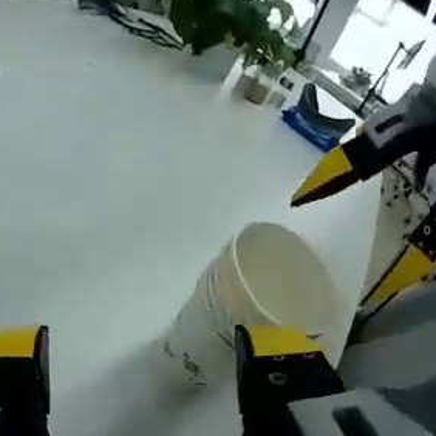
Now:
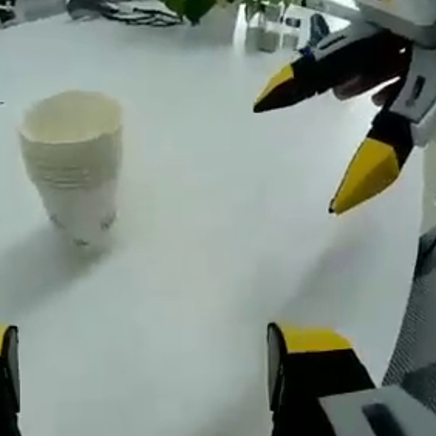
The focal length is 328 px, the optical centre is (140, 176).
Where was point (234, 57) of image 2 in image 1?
[220, 98]
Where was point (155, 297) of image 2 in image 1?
[115, 309]
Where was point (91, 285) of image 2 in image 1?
[56, 282]
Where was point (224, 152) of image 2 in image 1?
[199, 187]
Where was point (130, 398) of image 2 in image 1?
[80, 402]
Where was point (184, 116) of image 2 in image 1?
[168, 141]
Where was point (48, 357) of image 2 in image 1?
hidden
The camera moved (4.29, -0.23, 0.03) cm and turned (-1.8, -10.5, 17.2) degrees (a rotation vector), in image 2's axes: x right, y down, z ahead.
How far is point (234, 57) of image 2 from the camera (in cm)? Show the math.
Same point in image 1: (220, 98)
Lens distortion: too large to triangulate
Estimated depth ~ 67.8 cm
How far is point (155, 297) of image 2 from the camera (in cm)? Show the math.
Same point in image 1: (115, 309)
Lens distortion: too large to triangulate
Estimated depth ~ 23.7 cm
